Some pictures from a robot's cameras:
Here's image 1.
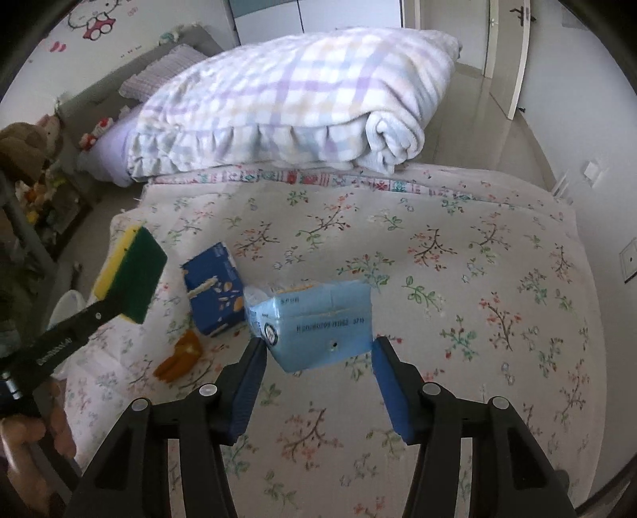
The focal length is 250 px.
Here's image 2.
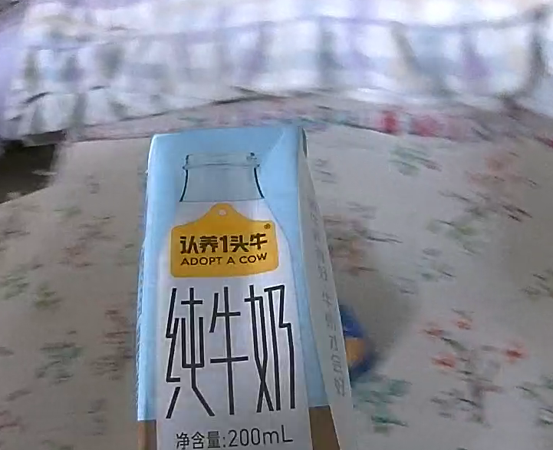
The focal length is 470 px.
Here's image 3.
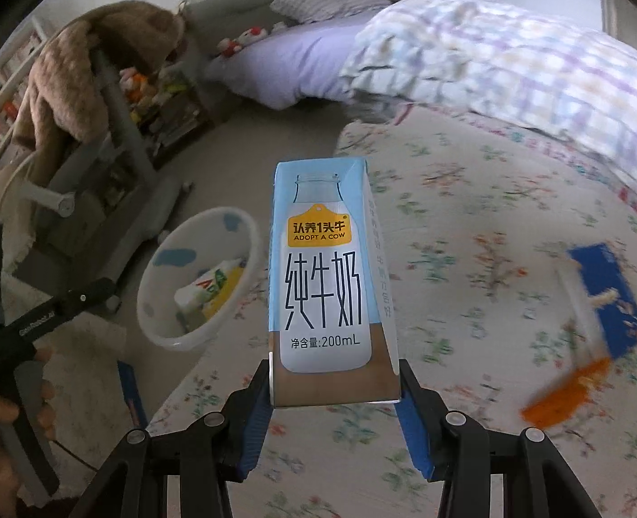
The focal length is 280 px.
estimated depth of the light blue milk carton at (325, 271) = 10.8 centimeters
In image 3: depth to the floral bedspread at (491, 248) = 19.6 centimeters
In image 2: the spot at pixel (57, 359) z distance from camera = 28.4 centimeters
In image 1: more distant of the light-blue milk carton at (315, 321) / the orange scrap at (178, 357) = the orange scrap
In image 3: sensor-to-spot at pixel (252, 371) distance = 19.7 centimeters
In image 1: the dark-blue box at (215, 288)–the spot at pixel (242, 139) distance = 20.3 centimeters
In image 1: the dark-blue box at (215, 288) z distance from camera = 22.7 centimeters
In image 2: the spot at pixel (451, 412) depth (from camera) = 19.6 centimeters
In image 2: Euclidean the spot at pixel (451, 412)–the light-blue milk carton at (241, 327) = 14.1 centimeters
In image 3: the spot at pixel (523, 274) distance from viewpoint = 17.5 centimeters
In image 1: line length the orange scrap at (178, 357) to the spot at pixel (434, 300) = 25.5 centimeters
